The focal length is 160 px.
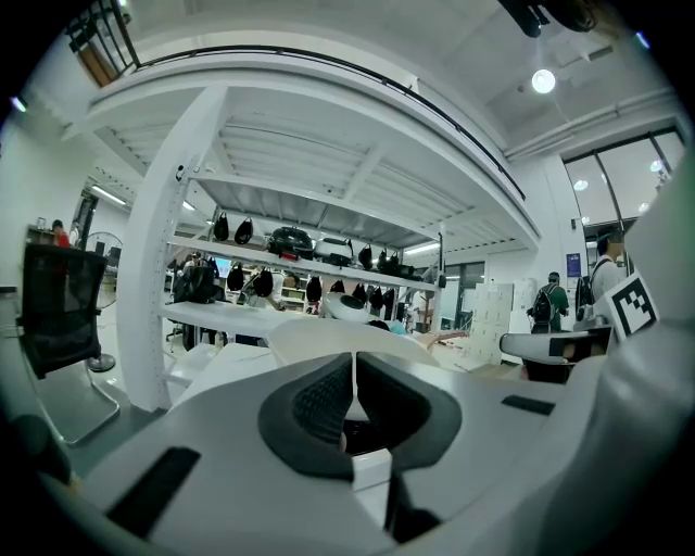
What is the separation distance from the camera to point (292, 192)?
90.0 cm

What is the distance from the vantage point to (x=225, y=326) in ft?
2.45

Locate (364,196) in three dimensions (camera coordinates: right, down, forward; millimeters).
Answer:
(258, -1364, 2630)

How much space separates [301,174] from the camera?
2.17 m

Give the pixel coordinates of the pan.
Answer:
(326, 335)

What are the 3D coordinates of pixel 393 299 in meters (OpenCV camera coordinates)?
(0.494, 0.260, 1.775)

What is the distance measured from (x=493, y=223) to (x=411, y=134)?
2.69m

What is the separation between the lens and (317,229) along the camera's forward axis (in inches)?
61.02

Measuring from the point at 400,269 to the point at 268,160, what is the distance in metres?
2.26

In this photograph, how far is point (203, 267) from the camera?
108.4 centimetres

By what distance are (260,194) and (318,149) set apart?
1.21 m

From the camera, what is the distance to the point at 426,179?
6.374 feet

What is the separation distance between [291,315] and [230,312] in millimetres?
489

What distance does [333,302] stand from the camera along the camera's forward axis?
1156 millimetres

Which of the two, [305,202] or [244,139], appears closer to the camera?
[305,202]

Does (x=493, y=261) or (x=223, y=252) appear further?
(x=493, y=261)

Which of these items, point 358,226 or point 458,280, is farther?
point 458,280

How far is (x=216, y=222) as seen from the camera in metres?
1.20
